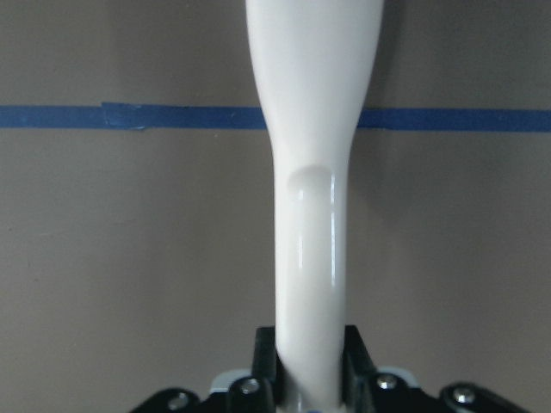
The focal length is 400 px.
> how far behind point x=276, y=27, depth-wise, is point x=255, y=179? [centimetres]
8.1 centimeters
> Distance from camera to point x=501, y=381: does it exceed 20 centimeters?
Yes
> How far is point x=327, y=93 from where the picture was taken? [centimetres]
10.6 centimeters
> How much farther from the camera is point x=527, y=158 than point x=54, y=13? [centimetres]
2.9 centimeters
> What's the camera depth reading for point x=374, y=299? [centimetres]
21.5 centimeters
